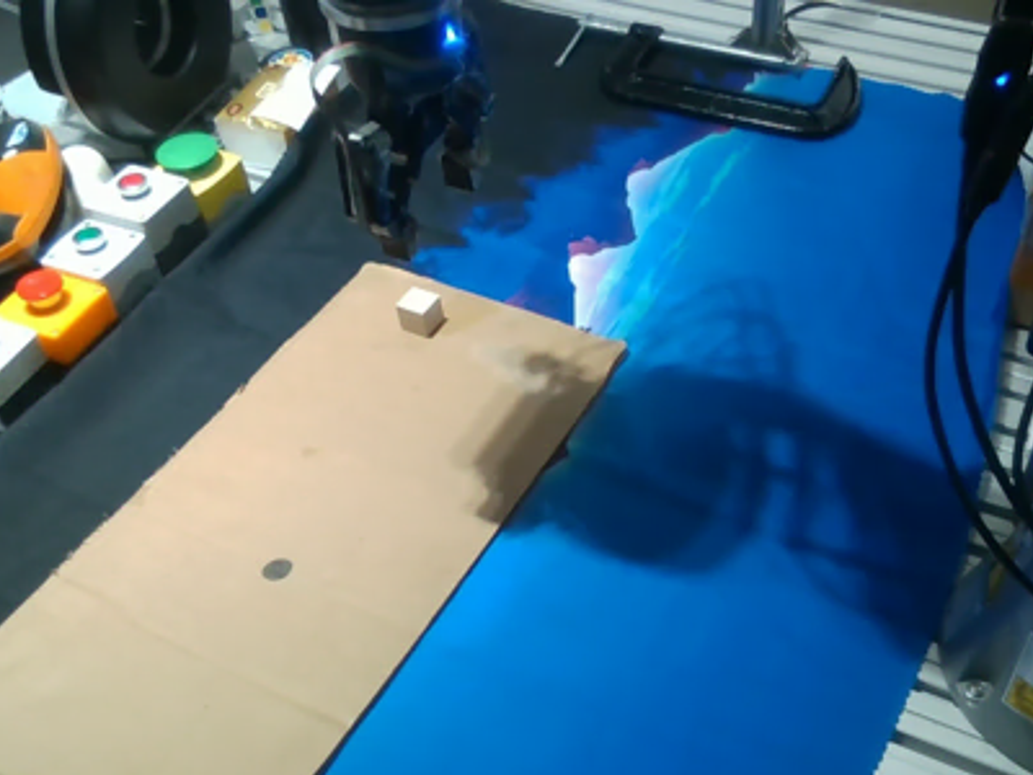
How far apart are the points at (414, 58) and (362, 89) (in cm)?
4.3
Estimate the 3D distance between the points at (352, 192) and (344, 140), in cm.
3.8
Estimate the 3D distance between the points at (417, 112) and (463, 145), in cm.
7.9
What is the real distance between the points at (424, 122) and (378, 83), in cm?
4.4
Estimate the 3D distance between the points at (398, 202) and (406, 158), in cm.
2.9
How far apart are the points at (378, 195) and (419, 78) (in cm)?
7.7
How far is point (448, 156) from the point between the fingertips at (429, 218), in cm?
4.9
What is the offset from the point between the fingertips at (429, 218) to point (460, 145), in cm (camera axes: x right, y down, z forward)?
2.2, -5.1, -0.3
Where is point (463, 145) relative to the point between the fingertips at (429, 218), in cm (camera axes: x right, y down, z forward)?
2.4, -5.0, -0.4
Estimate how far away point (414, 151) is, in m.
0.768
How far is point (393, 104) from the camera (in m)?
0.743
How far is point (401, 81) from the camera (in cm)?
72.6
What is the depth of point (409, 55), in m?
0.715
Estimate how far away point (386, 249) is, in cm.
80.7
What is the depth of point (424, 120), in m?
0.763
